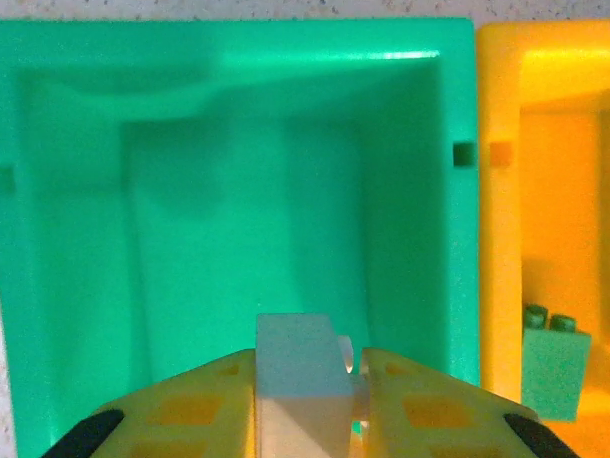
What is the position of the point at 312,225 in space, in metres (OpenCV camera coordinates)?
(0.003, -0.002, 0.173)

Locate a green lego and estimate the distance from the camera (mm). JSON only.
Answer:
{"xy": [554, 364], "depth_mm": 158}

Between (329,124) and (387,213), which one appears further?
(329,124)

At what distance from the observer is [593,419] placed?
0.19 meters

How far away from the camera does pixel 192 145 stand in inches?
6.41

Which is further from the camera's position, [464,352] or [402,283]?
[402,283]

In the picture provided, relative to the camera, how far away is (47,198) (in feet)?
0.33

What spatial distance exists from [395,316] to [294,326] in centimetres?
5.9

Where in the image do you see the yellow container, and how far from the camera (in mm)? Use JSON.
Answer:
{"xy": [498, 239], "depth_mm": 102}

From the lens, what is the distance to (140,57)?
9.1 cm

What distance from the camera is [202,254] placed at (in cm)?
16.8

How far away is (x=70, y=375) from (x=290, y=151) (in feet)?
0.37

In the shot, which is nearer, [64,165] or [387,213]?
[64,165]

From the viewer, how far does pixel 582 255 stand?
7.46 inches

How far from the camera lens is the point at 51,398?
9.7cm

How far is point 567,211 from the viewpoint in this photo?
187 mm

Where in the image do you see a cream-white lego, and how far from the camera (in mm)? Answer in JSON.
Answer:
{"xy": [298, 364], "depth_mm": 84}

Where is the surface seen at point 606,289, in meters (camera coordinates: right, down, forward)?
(0.148, 0.030, 0.188)

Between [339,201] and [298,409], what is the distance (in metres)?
0.11

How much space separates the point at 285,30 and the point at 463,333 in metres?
0.09
